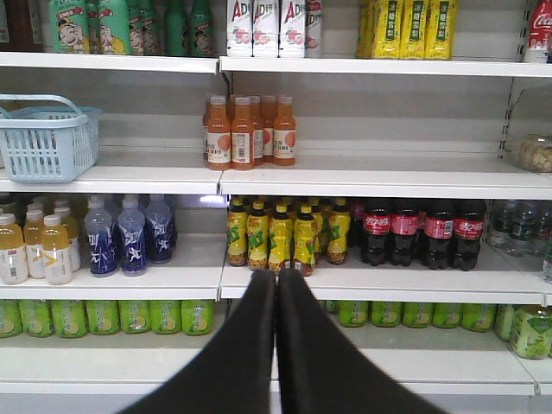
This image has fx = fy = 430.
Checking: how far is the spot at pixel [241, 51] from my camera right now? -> Depth: 40.8 inches.
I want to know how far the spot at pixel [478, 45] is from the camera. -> Somewhere near 50.0 inches.
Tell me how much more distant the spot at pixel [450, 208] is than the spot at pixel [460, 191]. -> Around 6.6 inches, I think.
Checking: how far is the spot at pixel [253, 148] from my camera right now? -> Roughly 46.5 inches from the viewpoint.
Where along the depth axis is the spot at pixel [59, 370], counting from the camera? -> Its depth is about 47.6 inches.
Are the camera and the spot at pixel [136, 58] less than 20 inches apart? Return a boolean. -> False
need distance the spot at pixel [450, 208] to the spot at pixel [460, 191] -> About 7.0 inches, straight-line.
